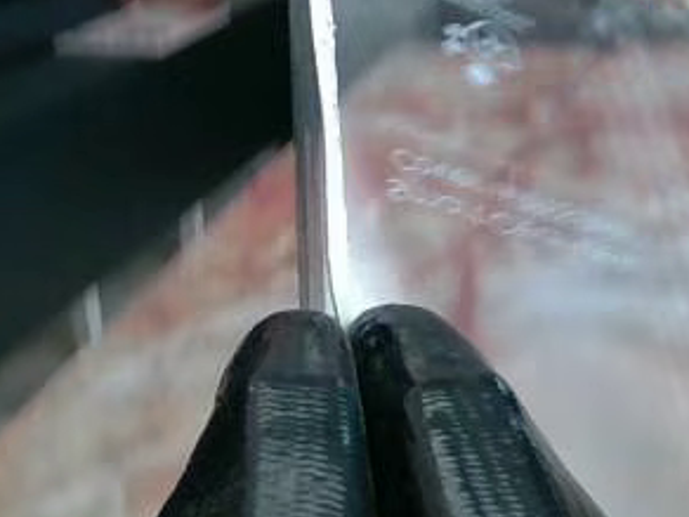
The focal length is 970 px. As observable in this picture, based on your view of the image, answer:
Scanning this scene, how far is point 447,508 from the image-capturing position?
63 millimetres

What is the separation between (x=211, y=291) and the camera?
41.4 cm

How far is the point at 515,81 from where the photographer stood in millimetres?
188

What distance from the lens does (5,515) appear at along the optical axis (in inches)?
11.40

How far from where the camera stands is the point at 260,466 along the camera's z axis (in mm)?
64

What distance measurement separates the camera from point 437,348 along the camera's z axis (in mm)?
79

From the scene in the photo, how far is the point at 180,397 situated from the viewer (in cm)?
34.3

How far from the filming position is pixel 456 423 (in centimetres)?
6.9

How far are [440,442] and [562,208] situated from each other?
0.388 feet

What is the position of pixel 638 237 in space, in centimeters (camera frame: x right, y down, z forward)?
(5.3, -0.4, 17.8)

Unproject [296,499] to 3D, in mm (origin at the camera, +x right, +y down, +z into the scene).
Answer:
(-3, 16, 62)

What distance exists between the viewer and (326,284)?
0.10m

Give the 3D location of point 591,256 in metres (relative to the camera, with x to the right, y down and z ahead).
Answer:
(0.044, 0.000, 0.174)
